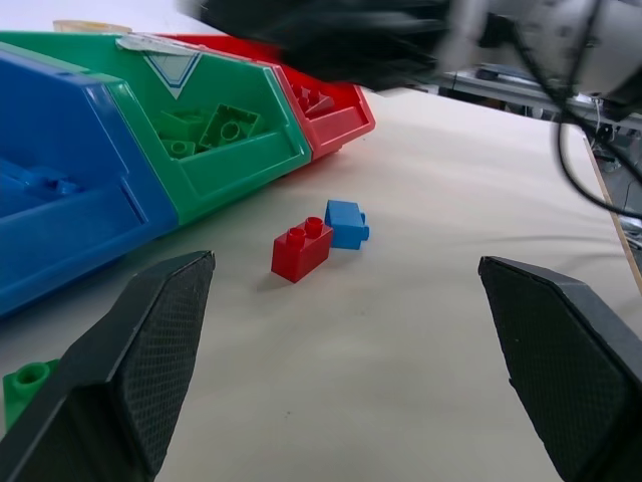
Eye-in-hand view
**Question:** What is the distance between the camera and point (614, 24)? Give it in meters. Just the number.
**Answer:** 0.207

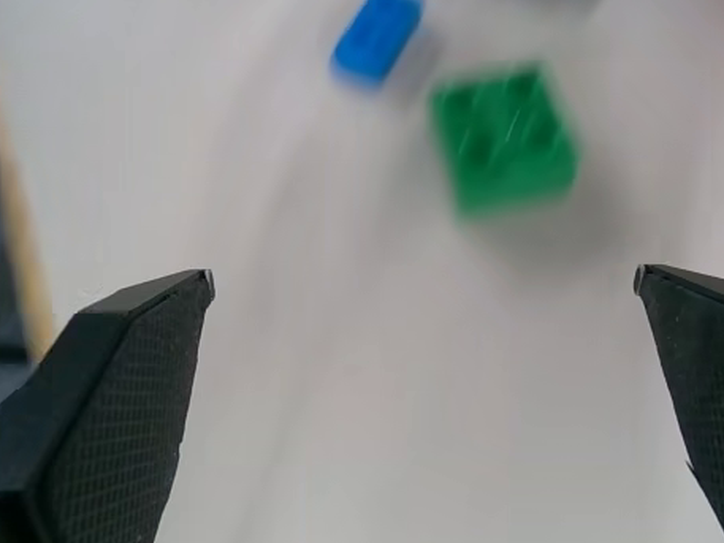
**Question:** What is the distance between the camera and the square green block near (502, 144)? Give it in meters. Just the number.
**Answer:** 0.153

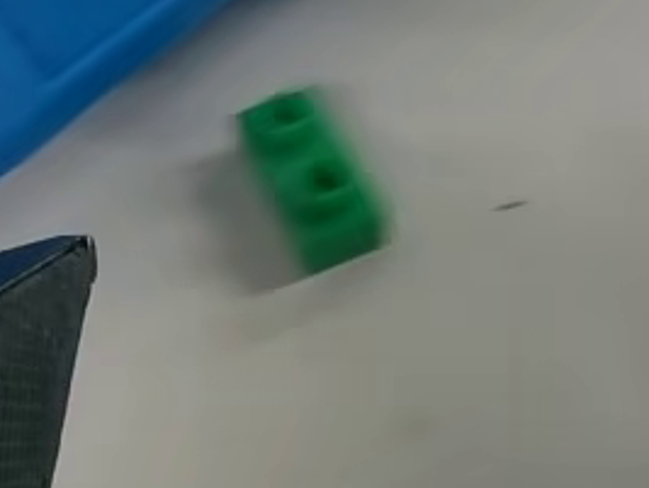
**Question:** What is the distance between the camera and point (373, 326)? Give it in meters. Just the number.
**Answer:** 0.165

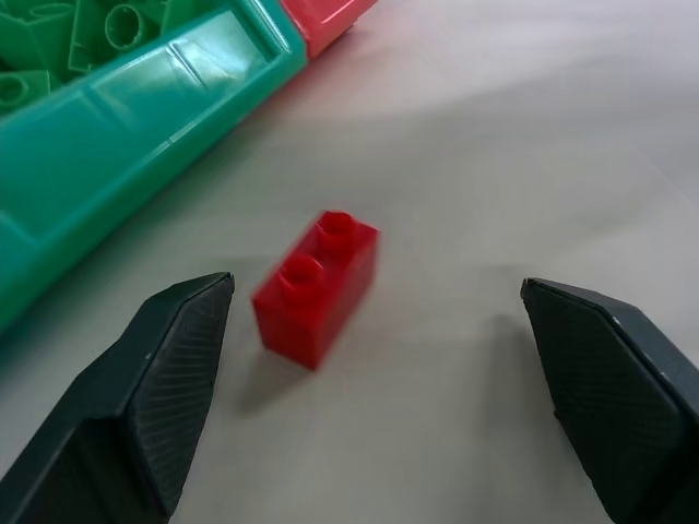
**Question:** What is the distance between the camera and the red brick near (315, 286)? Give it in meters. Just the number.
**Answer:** 0.096

